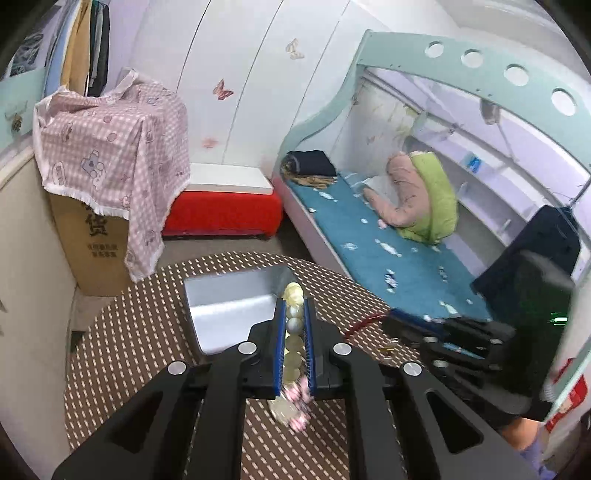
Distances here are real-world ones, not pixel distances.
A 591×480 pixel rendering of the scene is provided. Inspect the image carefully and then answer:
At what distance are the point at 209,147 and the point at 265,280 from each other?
4.346ft

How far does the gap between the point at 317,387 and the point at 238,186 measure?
4.288 feet

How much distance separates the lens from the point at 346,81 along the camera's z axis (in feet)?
4.171

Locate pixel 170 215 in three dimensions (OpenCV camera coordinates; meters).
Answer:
(-0.694, -0.181, 1.117)

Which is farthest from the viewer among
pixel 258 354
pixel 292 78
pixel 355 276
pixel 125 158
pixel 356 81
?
pixel 356 81

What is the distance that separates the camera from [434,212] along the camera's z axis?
4.263ft

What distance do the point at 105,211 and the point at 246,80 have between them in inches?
43.41

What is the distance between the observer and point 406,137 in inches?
71.78

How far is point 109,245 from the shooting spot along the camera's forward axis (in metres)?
0.693

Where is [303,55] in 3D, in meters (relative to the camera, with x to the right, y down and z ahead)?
(0.042, -1.222, 1.073)

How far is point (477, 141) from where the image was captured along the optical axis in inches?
49.71

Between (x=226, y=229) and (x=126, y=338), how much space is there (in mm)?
1199

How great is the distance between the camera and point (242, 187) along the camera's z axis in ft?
4.182

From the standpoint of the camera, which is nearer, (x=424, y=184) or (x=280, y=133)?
(x=424, y=184)

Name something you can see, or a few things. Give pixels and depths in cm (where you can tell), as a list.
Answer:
- pale green bead bracelet [294,291]
- open grey box [229,310]: 30.2 cm
- table [129,332]: 21.8 cm
- red strand [359,325]

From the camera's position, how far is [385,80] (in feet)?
4.277

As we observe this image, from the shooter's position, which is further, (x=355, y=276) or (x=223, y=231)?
(x=223, y=231)

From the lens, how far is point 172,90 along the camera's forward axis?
93.8 cm
